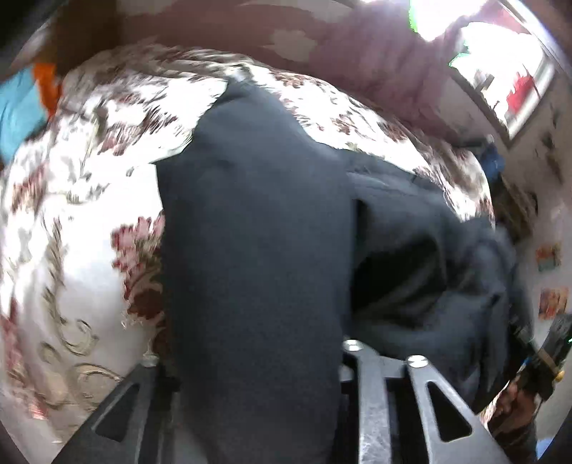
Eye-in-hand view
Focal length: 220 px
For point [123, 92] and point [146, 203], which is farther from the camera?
point [123, 92]
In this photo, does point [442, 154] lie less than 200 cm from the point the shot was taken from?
Yes.
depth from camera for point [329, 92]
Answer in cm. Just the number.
61.5
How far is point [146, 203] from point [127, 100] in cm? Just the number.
48.3
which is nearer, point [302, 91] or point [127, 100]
point [127, 100]
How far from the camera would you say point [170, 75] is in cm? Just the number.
47.8
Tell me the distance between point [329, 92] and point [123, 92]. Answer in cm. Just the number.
67.5
